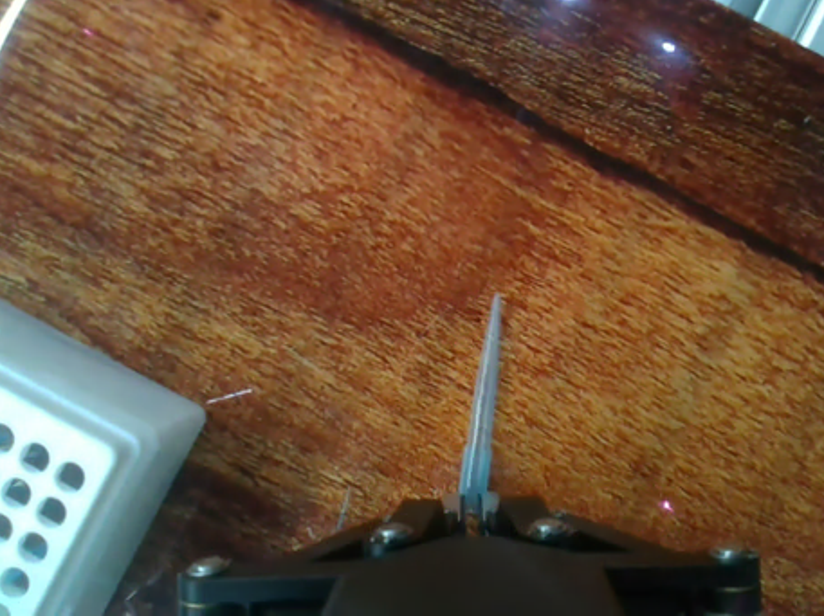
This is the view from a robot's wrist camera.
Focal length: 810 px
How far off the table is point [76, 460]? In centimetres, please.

5.7 cm.

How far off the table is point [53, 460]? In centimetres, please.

5.7 cm.

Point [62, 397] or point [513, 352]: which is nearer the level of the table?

Point [513, 352].

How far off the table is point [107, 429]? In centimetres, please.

5.4 cm.

